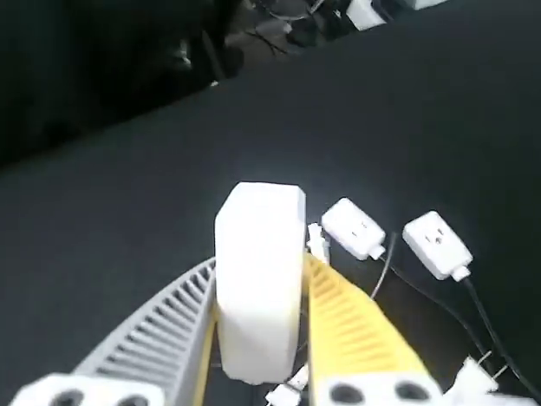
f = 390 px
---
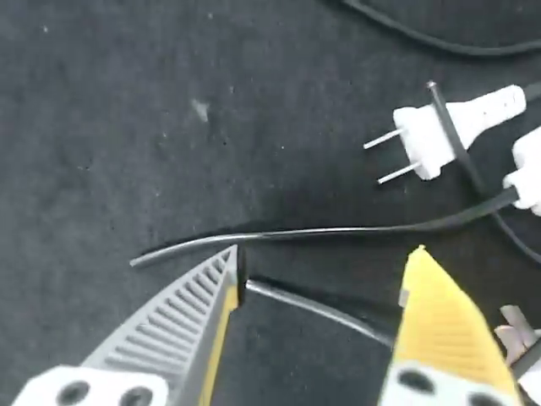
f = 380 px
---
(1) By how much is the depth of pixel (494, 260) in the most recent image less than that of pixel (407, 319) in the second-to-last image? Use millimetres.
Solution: 171 mm
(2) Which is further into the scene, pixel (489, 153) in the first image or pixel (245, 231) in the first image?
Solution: Pixel (489, 153) in the first image
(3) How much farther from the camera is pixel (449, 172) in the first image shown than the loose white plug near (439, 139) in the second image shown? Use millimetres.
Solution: 240 mm
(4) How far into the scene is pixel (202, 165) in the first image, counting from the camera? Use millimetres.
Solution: 410 mm
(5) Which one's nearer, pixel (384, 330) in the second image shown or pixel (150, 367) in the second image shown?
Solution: Pixel (150, 367) in the second image shown
